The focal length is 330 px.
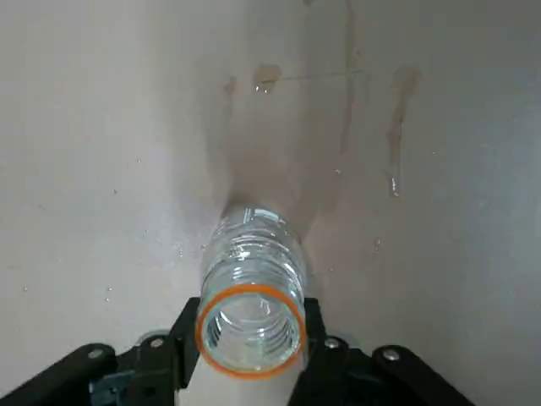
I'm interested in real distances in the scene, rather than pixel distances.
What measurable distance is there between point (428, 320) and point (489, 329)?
4.2 cm

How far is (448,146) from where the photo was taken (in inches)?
7.34

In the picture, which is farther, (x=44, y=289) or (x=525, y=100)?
(x=44, y=289)

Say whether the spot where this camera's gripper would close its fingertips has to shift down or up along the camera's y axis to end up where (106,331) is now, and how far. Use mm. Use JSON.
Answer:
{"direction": "down", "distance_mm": 32}

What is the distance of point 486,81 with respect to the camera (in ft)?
0.58

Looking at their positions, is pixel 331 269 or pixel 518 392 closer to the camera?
pixel 331 269

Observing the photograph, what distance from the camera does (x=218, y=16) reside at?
170mm

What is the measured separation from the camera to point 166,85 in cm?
17.9

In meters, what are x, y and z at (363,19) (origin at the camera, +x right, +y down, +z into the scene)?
(0.048, -0.099, 0.170)

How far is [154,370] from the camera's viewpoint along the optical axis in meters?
0.09

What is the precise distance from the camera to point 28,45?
17.4 cm

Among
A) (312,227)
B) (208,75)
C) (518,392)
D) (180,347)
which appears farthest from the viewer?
(518,392)

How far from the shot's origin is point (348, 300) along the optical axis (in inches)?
8.28

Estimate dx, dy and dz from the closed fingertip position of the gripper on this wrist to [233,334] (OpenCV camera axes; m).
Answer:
(-0.008, 0.003, -0.018)

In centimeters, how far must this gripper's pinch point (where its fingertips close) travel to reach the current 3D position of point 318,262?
6.3

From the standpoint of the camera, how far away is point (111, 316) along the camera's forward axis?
21.4 cm

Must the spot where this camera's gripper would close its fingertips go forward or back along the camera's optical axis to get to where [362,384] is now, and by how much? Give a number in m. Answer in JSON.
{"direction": "back", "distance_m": 0.059}

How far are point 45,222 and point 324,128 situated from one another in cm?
17.7

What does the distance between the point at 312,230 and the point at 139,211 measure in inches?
4.13

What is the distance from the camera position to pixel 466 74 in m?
0.18

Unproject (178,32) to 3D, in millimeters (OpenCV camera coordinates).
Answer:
(-49, -93, 172)

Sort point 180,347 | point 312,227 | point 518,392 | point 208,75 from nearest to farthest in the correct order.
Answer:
point 180,347 < point 208,75 < point 312,227 < point 518,392

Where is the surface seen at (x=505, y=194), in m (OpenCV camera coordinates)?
(0.139, -0.008, 0.193)

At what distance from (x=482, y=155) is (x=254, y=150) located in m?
0.13

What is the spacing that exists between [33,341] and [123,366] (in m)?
0.16

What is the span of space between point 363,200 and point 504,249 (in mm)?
95

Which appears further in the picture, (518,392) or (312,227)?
(518,392)
